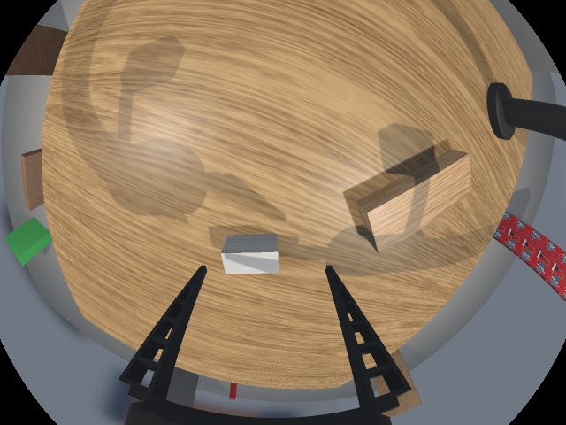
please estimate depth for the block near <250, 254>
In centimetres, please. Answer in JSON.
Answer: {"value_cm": 15.8}
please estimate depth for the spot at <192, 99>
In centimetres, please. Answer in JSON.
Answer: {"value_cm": 13.3}
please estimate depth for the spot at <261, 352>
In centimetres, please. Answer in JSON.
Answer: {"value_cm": 28.6}
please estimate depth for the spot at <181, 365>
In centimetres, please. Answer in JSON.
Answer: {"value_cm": 33.0}
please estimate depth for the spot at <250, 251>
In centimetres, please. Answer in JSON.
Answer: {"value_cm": 15.9}
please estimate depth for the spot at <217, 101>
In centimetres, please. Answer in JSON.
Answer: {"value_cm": 13.6}
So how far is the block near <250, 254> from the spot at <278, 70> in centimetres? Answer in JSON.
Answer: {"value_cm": 15.6}
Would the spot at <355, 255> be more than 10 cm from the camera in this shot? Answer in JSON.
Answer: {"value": true}
